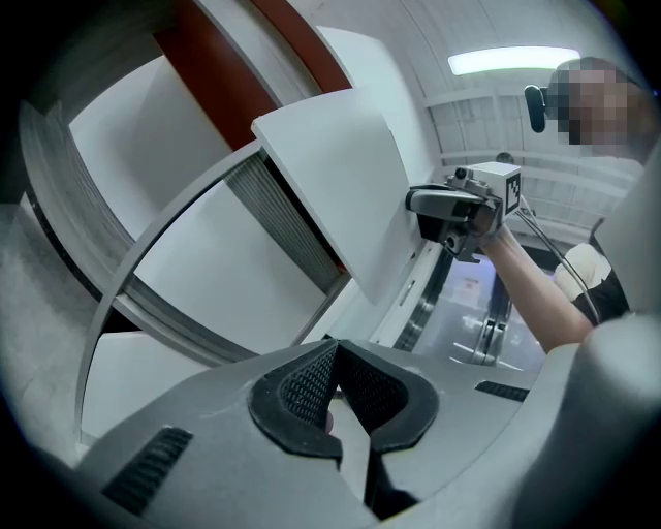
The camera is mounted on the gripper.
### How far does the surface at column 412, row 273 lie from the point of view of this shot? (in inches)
70.4 in

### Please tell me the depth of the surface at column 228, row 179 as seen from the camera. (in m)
0.126 m

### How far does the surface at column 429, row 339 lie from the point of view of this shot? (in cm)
158.6 cm

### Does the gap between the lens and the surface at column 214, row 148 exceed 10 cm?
Yes

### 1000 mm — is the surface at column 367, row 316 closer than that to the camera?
No

